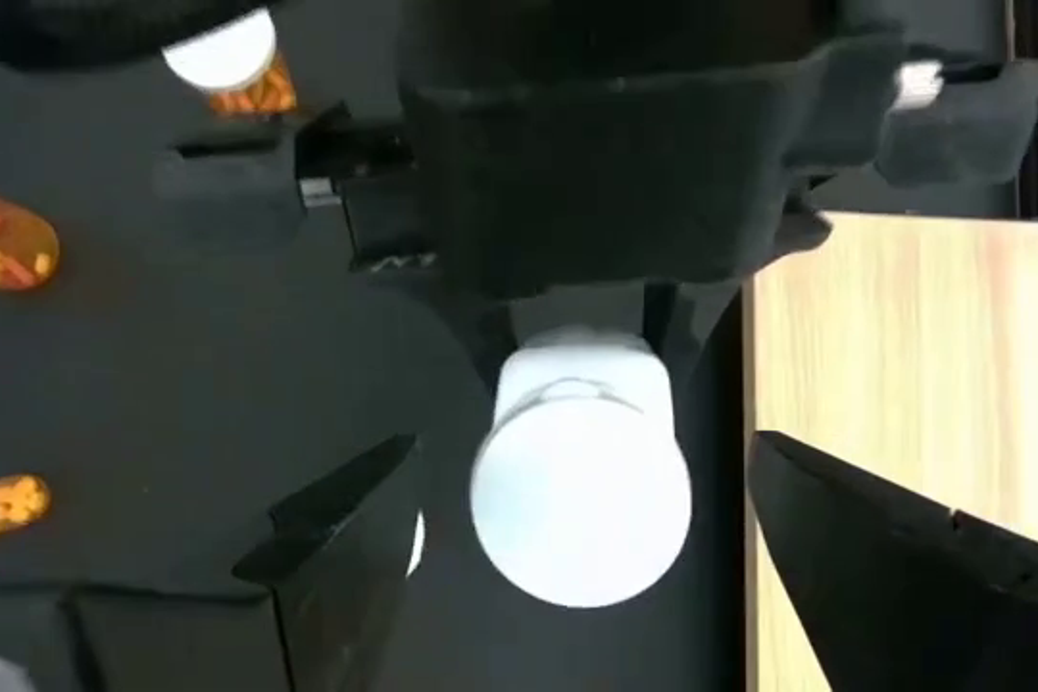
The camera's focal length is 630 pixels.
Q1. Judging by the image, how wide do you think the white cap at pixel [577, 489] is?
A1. 38 millimeters

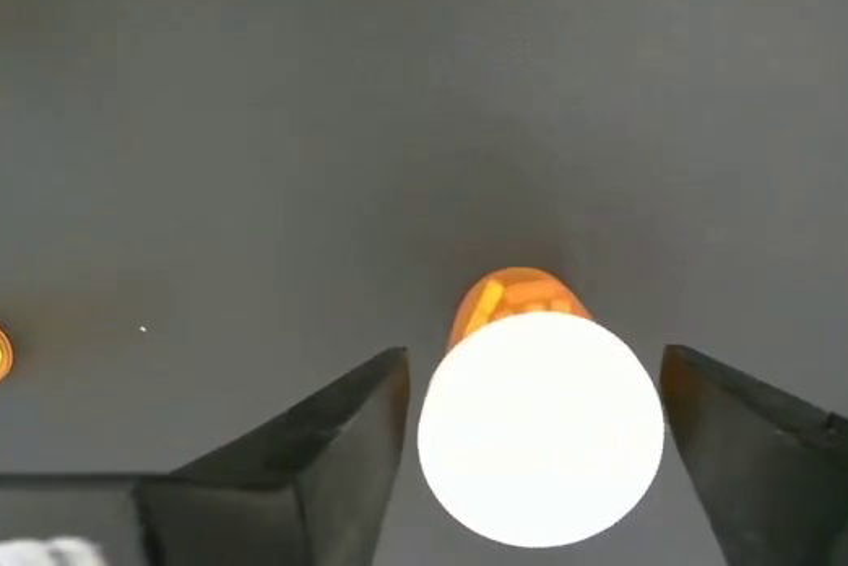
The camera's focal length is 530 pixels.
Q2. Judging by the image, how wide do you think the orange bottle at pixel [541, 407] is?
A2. 46 millimeters

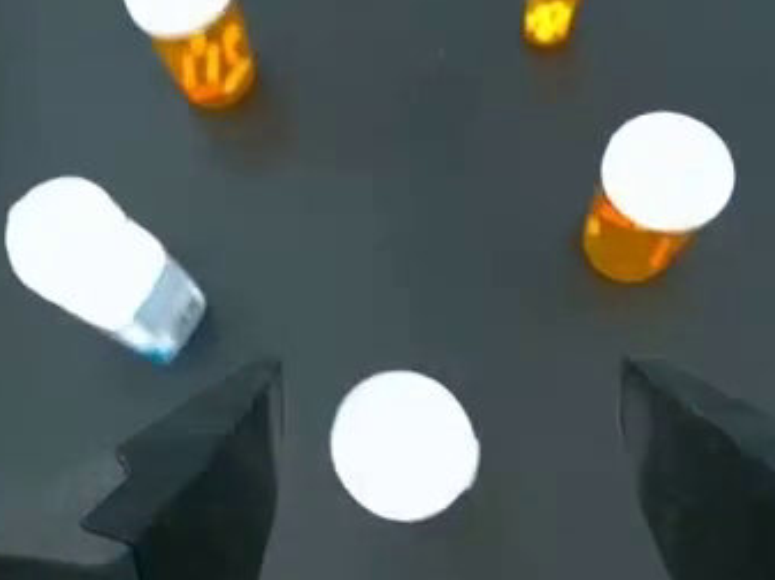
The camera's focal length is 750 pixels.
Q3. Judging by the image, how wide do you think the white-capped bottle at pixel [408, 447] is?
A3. 45 millimeters

